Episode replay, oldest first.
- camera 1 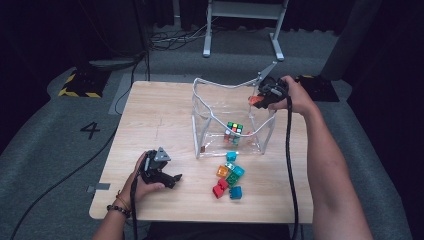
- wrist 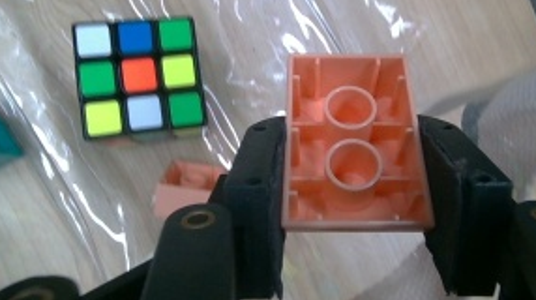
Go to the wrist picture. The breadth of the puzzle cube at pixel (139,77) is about fifty-four millimetres.
